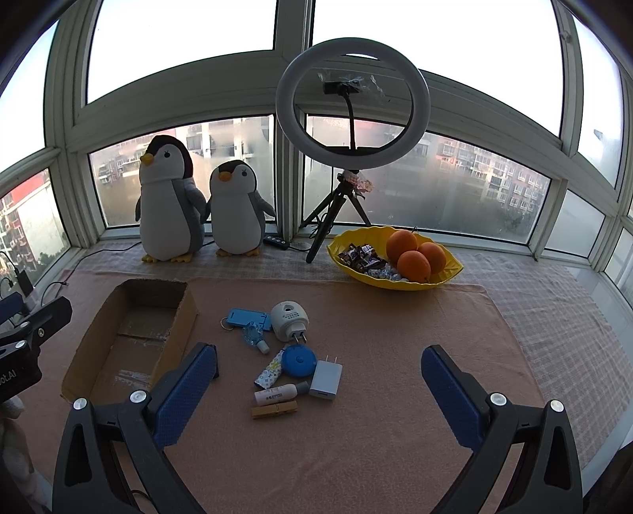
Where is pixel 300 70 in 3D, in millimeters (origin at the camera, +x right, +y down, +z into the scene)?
(-25, -297, 261)

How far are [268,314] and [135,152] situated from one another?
593 mm

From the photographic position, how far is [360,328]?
15.38 inches

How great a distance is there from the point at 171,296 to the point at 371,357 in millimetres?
352

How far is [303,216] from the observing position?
2.010ft

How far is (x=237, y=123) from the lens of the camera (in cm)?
46.4

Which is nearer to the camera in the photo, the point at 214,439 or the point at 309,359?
the point at 214,439

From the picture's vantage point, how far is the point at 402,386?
0.305 metres

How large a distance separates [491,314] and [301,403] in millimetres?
421

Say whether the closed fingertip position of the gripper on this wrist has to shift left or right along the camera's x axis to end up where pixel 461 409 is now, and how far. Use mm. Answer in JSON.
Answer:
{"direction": "right", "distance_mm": 51}

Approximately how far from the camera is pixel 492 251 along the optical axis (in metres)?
0.646

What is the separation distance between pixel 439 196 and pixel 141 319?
29.94 inches

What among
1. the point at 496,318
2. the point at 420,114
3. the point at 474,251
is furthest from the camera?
the point at 474,251

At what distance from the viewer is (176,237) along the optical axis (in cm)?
48.6

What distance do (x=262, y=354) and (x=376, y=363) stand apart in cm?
17.0

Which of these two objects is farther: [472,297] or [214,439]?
[472,297]

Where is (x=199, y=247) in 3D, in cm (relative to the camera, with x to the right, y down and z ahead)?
(-28.3, -6.4, 53.1)

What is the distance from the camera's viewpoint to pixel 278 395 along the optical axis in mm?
274

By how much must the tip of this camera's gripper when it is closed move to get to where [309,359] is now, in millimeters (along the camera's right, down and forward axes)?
(-13, 81, 193)

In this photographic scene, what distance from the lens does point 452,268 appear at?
1.581 ft

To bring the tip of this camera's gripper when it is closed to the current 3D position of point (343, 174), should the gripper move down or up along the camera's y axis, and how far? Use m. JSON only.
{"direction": "up", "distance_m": 0.235}

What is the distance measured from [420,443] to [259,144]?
640 millimetres

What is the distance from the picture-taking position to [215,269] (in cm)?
49.9

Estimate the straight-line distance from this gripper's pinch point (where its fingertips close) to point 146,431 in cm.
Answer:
9.7

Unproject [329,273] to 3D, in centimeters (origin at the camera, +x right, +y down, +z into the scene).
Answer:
(2.5, -0.2, 50.9)

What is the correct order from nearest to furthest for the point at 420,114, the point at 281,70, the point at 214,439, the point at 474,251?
the point at 214,439 → the point at 420,114 → the point at 281,70 → the point at 474,251

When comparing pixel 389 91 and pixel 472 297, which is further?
pixel 472 297
